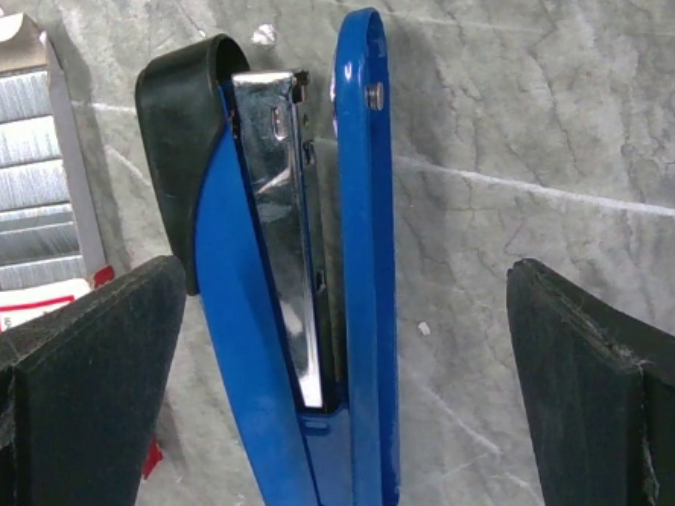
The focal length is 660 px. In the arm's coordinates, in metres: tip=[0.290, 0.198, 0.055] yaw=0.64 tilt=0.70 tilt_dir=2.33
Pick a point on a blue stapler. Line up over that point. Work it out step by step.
Blue stapler: at (364, 210)
Where the gripper would land: (350, 259)
Gap right in the image ≈ 0.003 m
Gap up in the image ≈ 0.013 m
Image right, in the arm's axes = (cos(yaw), sin(yaw)) = (cos(0.64), sin(0.64)) = (0.802, 0.597)
Image up, in the arm's axes = (-sin(yaw), cos(yaw)) = (-0.597, 0.802)
Move = gap right × image right + gap up × image up = 0.003 × (0.802, 0.597) + 0.013 × (-0.597, 0.802) = (-0.005, 0.012) m
New position = tip + move = (0.290, 0.198) + (-0.005, 0.012) = (0.285, 0.210) m
Length of the move = √((-0.005)² + 0.012²) = 0.013 m
Lined up before moving (within 0.02 m)? 0.013 < 0.02, so yes
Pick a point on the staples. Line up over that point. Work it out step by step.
Staples: at (11, 180)
Where the gripper would land: (350, 259)
Gap right in the image ≈ -0.105 m
Gap up in the image ≈ 0.015 m
Image right, in the arm's axes = (cos(yaw), sin(yaw)) = (cos(0.64), sin(0.64)) = (0.802, 0.597)
Image up, in the arm's axes = (-sin(yaw), cos(yaw)) = (-0.597, 0.802)
Move = gap right × image right + gap up × image up = -0.105 × (0.802, 0.597) + 0.015 × (-0.597, 0.802) = (-0.093, -0.051) m
New position = tip + move = (0.290, 0.198) + (-0.093, -0.051) = (0.197, 0.147) m
Length of the move = √((-0.093)² + (-0.051)²) = 0.106 m
Lined up before moving (within 0.02 m)? 0.106 ≥ 0.02, so no
